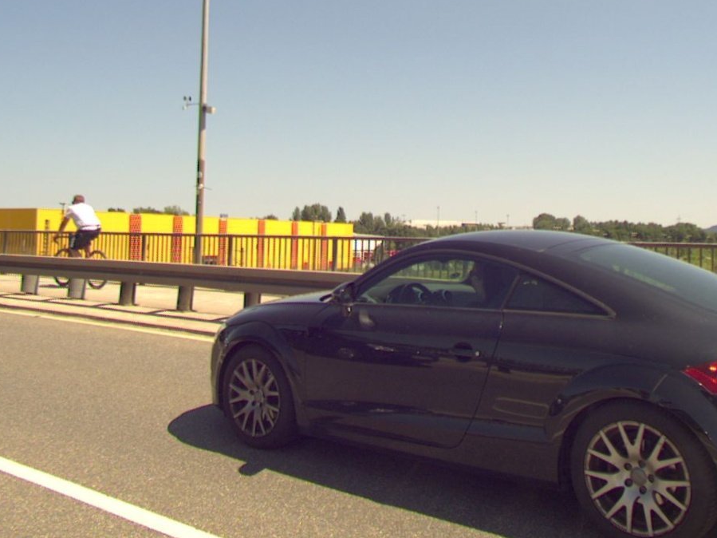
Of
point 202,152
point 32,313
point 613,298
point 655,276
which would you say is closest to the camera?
point 655,276

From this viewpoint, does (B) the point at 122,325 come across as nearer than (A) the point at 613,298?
No

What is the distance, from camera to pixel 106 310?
11.6 meters

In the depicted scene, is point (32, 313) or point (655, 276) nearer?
point (655, 276)

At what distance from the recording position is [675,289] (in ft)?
11.4

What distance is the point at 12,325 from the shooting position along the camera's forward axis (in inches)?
427

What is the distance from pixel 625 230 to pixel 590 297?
0.66 meters

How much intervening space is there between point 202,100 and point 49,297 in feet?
14.9

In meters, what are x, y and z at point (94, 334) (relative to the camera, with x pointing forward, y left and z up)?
(9.98, 3.22, -0.76)

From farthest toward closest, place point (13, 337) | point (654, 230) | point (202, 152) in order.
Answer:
point (202, 152)
point (13, 337)
point (654, 230)

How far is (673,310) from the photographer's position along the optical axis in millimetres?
4217

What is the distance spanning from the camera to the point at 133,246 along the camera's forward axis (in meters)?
16.2

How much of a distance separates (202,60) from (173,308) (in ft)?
18.7

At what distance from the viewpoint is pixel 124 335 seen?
9.88m

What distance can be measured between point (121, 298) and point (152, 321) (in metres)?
3.14

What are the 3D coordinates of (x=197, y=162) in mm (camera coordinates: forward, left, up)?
(15385, 3094, 2023)

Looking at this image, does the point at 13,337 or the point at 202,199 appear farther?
the point at 202,199

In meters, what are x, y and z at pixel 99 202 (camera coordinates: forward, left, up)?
(14.79, 4.76, 1.22)

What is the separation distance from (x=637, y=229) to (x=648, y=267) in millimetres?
812

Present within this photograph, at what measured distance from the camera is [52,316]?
38.0 feet

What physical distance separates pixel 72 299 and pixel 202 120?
14.6 ft

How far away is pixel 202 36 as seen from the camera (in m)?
15.3

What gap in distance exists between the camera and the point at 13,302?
42.4ft
